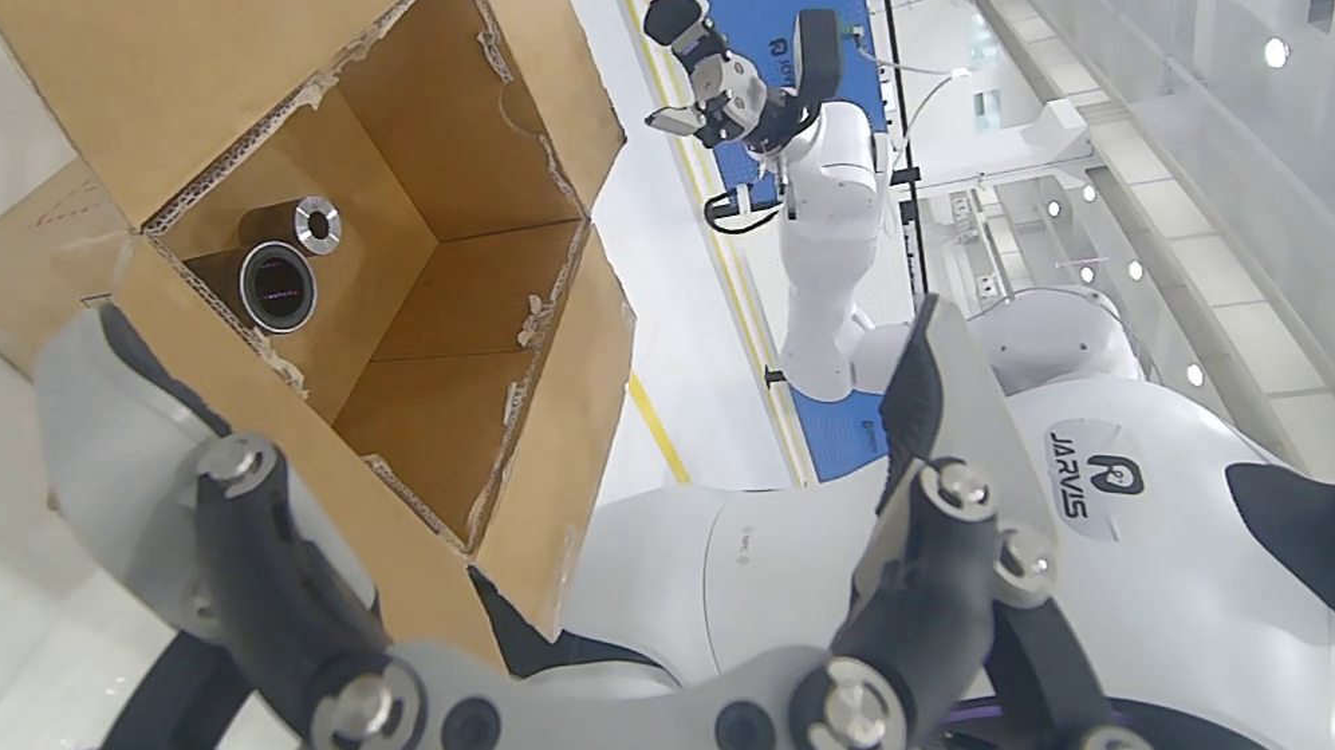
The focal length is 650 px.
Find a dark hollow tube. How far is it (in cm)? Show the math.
Position in the image: (278, 283)
Edges: (232, 249), (304, 323)
Apparent size = √((304 - 232)² + (323 - 249)²) = 103 px
Real size ≈ 5.4 cm
Distance = focal length × real size / apparent size = 650 × 5.4 / 103 = 34.1 cm
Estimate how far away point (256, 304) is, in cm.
34.3
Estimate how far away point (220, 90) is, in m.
0.23
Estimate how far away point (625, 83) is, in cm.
292.6
